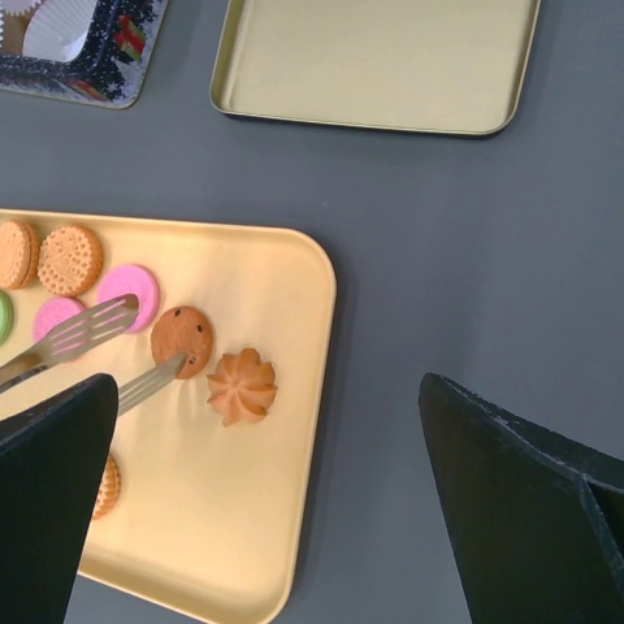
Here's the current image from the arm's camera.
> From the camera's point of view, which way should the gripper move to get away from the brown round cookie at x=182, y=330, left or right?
Right.
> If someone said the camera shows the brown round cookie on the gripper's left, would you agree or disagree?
Agree.
